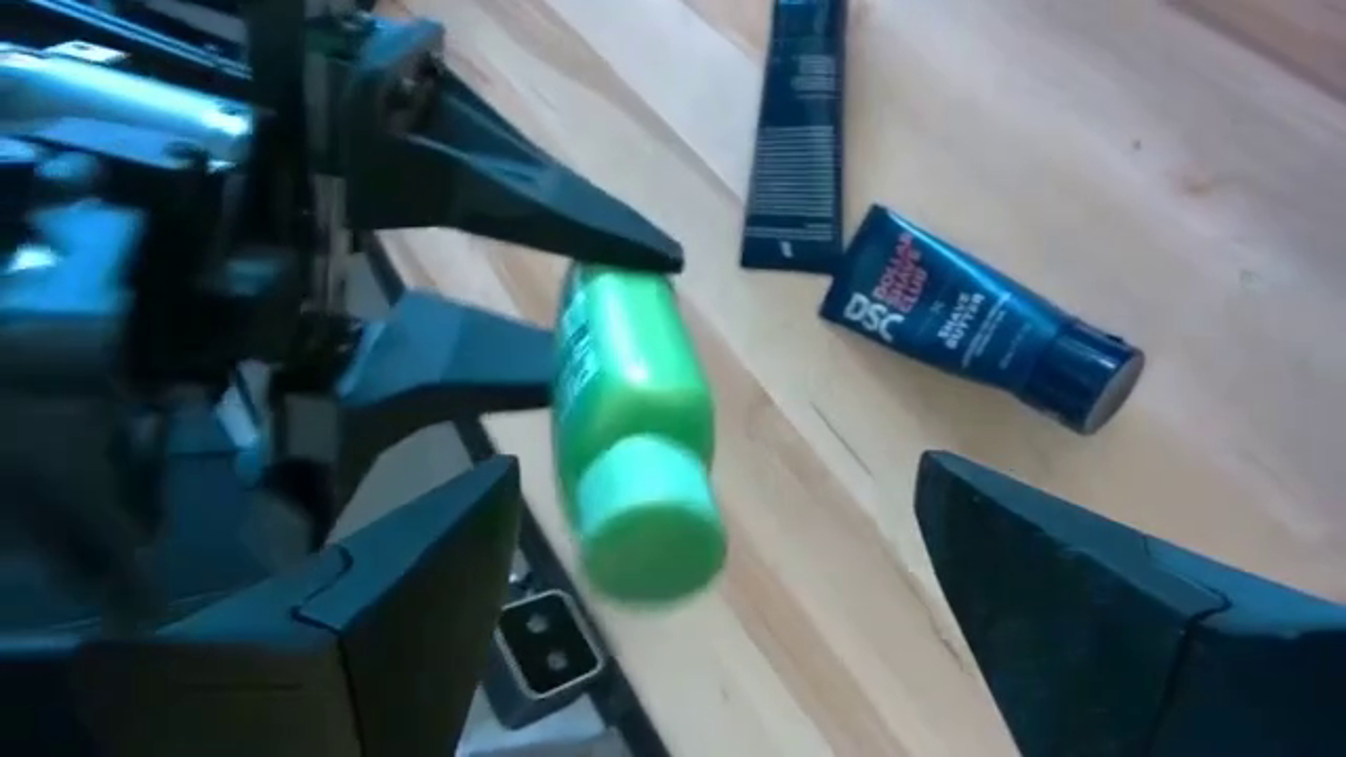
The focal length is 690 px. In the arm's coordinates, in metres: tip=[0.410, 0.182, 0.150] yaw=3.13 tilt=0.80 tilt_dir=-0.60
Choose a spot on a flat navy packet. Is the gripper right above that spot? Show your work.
Flat navy packet: at (796, 127)
Going straight down, the gripper lands at: (738, 494)
Error right in the image ≈ -0.068 m (as if seen from straight overhead; perspective puts the point's pixel right of the landing spot)
Error up in the image ≈ 0.122 m
Image right, in the arm's axes = (cos(yaw), sin(yaw)) = (cos(3.13), sin(3.13)) = (-1.000, 0.012)
Image up, in the arm's axes = (-sin(yaw), cos(yaw)) = (-0.012, -1.000)
Move = error right × image right + error up × image up = -0.068 × (-1.000, 0.012) + 0.122 × (-0.012, -1.000) = (0.067, -0.123) m
New position = tip + move = (0.410, 0.182) + (0.067, -0.123) = (0.477, 0.059) m
Length of the move = √(0.067² + (-0.123)²) = 0.140 m
Lined up (within 0.02 m)? 0.140 ≥ 0.02, so no
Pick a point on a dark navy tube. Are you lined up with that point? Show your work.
Dark navy tube: at (979, 316)
Going straight down, the gripper lands at: (738, 494)
Error right in the image ≈ -0.003 m
Error up in the image ≈ 0.044 m
Image right, in the arm's axes = (cos(yaw), sin(yaw)) = (cos(3.13), sin(3.13)) = (-1.000, 0.012)
Image up, in the arm's axes = (-sin(yaw), cos(yaw)) = (-0.012, -1.000)
Move = error right × image right + error up × image up = -0.003 × (-1.000, 0.012) + 0.044 × (-0.012, -1.000) = (0.002, -0.044) m
New position = tip + move = (0.410, 0.182) + (0.002, -0.044) = (0.412, 0.138) m
Length of the move = √(0.002² + (-0.044)²) = 0.044 m
Lined up (within 0.02 m)? 0.044 ≥ 0.02, so no
